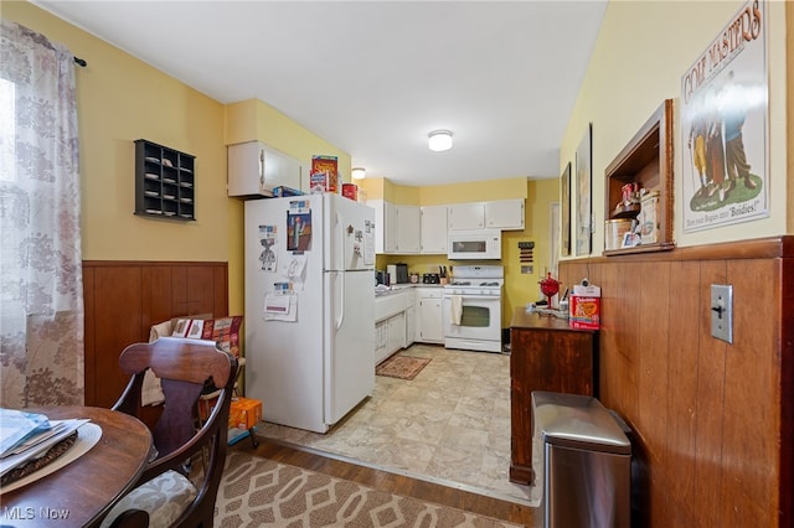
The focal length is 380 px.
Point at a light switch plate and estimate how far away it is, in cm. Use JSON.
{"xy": [722, 311], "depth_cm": 86.1}
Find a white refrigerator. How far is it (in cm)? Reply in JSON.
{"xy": [309, 308], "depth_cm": 225.7}
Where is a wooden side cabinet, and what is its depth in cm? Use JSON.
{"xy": [544, 372], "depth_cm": 171.8}
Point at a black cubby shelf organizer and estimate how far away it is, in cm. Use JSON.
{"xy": [164, 182], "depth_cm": 199.6}
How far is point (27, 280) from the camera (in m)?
1.50
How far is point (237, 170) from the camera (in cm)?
237.1
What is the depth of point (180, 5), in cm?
157.4
